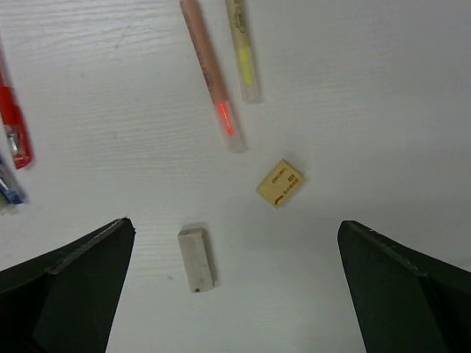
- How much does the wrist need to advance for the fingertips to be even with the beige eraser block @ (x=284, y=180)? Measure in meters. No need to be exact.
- 0.09 meters
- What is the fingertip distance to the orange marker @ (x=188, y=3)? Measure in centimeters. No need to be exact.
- 18 centimeters
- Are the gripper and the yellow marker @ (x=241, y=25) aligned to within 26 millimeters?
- yes
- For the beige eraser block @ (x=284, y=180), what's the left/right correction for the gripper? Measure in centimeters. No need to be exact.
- right: 4 centimeters
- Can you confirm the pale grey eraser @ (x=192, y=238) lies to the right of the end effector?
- no
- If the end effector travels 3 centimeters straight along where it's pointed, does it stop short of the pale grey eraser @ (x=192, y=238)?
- yes
